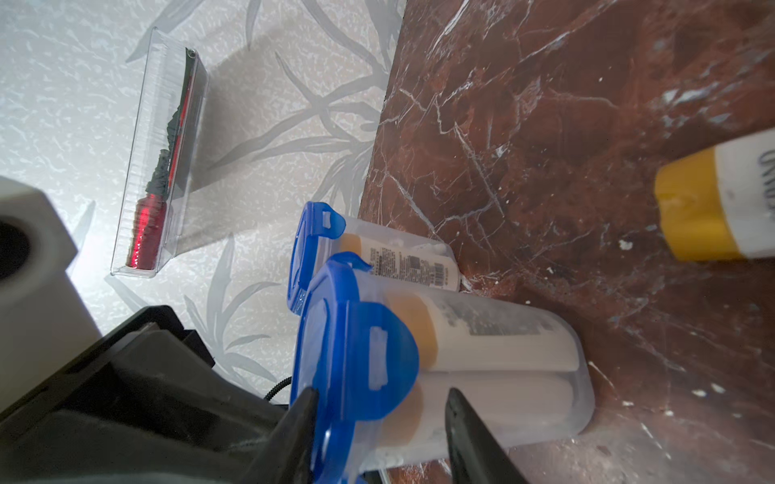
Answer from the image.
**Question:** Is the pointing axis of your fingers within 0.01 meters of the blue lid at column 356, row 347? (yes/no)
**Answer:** No

